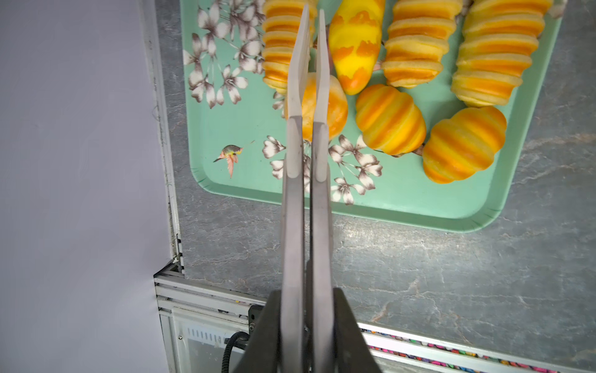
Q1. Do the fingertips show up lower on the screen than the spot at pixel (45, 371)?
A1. No.

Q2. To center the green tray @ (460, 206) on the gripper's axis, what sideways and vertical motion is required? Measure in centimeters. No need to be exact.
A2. Aligning the claw with the green tray @ (460, 206) in gripper coordinates takes 22 cm right and 6 cm down.

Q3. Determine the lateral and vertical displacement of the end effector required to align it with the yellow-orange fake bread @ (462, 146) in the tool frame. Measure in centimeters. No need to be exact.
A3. To center the yellow-orange fake bread @ (462, 146) on the tool axis, the gripper moves 17 cm right and 2 cm up.

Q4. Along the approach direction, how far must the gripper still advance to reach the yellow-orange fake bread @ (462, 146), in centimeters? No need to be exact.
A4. Around 15 cm to go.

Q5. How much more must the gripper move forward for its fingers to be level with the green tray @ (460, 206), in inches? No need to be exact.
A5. 7 in.

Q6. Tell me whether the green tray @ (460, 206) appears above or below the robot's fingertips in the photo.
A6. The green tray @ (460, 206) appears above the robot's fingertips in the photo.

